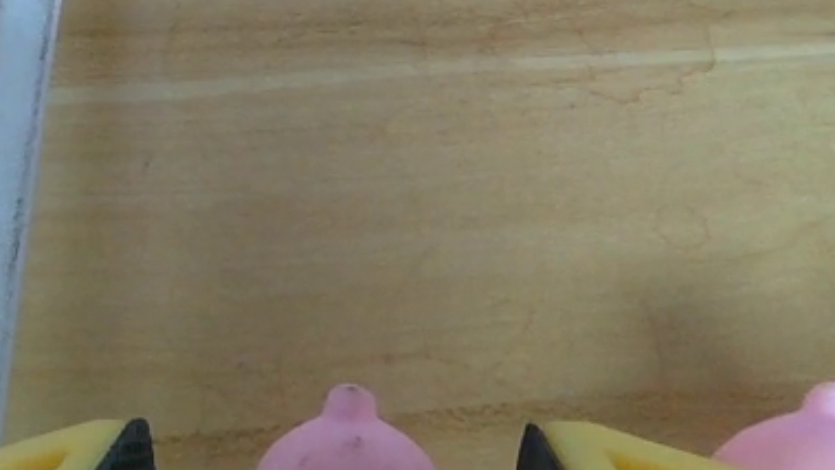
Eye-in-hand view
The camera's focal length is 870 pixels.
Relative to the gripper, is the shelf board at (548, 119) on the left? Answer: Nope
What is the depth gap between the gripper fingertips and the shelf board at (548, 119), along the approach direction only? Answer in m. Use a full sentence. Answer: The axial distance from the jaws to the shelf board at (548, 119) is 0.086 m.
